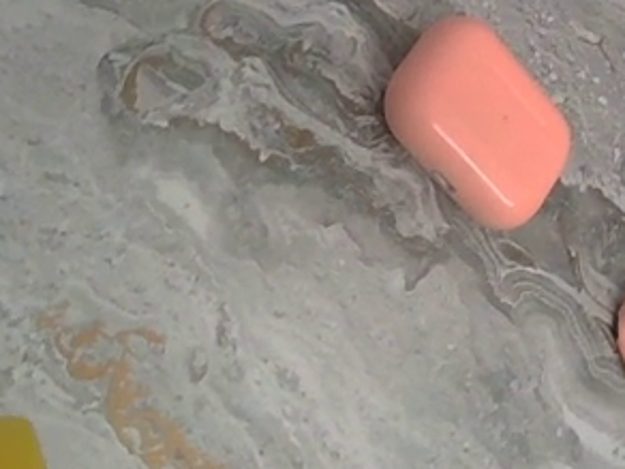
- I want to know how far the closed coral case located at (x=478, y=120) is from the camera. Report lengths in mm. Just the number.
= 228
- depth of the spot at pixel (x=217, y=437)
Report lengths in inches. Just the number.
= 8.2
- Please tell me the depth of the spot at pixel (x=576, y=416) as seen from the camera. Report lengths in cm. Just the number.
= 26.6
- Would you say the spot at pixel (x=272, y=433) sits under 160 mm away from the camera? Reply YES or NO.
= NO
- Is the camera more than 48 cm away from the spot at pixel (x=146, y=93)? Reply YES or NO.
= NO
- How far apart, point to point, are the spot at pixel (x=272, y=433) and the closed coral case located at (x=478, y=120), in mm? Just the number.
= 97
